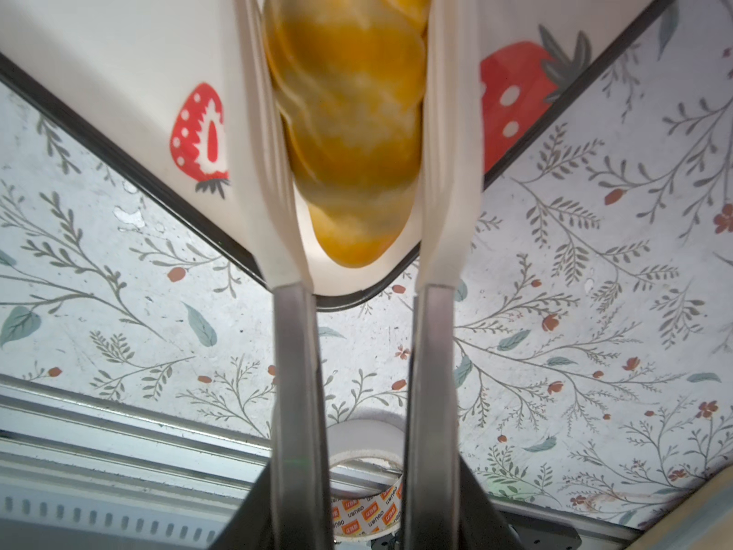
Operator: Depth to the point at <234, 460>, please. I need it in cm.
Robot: Depth: 23.2 cm.
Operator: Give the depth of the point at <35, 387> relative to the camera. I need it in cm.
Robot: Estimated at 19.4 cm.
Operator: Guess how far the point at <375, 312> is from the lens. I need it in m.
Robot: Somewhere near 0.191 m.
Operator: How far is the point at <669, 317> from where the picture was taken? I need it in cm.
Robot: About 21.1 cm.
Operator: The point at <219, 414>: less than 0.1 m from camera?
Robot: No.
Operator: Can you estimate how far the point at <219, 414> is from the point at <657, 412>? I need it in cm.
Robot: Approximately 33.9 cm.
